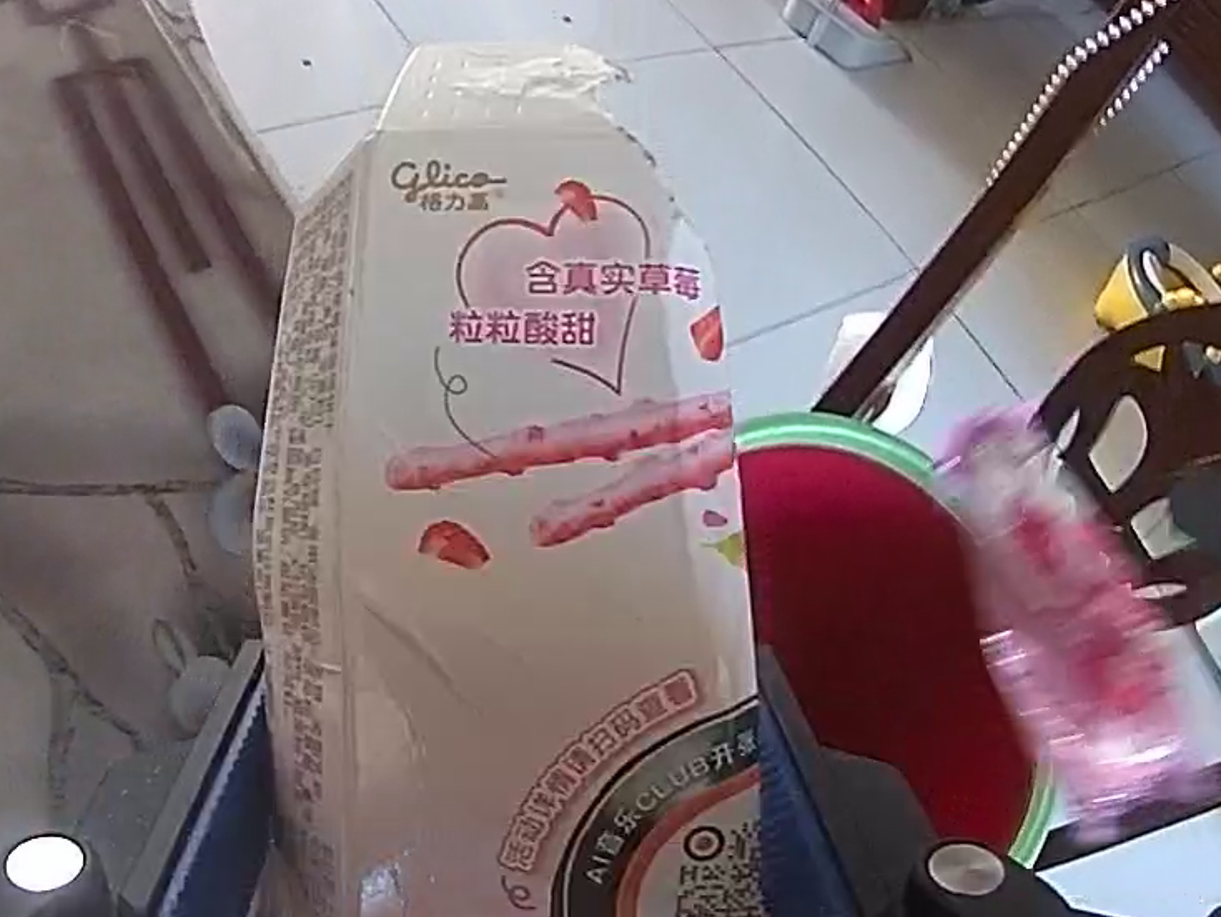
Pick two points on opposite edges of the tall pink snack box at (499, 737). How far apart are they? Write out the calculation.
Real span ≈ 4.7 cm
Edges: (278, 754), (756, 719)
Span in the image = √((756 − 278)² + (754 − 719)²) = 479 px
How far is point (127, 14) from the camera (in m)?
0.41
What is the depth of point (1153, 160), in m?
2.11
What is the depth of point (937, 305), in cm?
57.3
